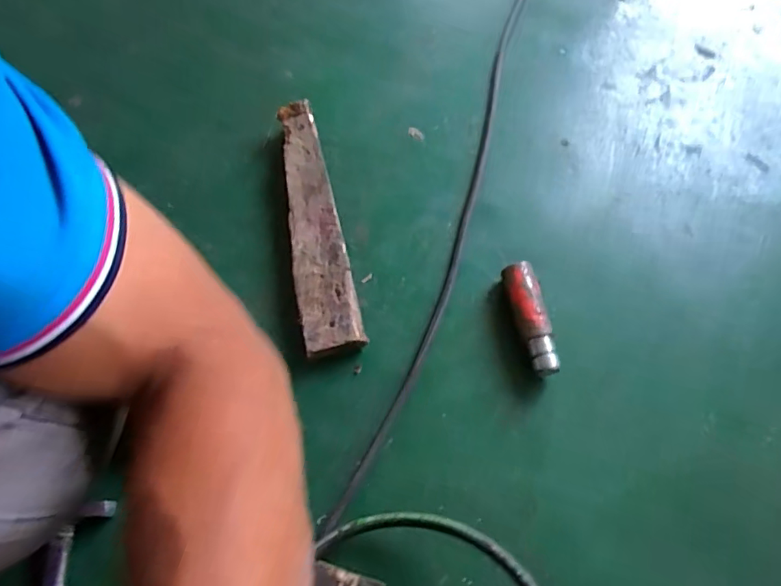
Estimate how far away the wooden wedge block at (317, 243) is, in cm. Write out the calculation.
Edges: (280, 108), (338, 351)
Real size ≈ 33.8 cm
Apparent size = √((338 − 280)² + (351 − 108)²) = 250 px
Focal length ≈ 490 px
Depth = focal length × real size / apparent size = 490 × 33.8 / 250 = 66.2 cm
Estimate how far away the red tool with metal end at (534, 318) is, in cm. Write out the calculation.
Edges: (513, 263), (549, 374)
Real size ≈ 14.4 cm
Apparent size = √((549 − 513)² + (374 − 263)²) = 117 px
Depth = focal length × real size / apparent size = 490 × 14.4 / 117 = 60.3 cm
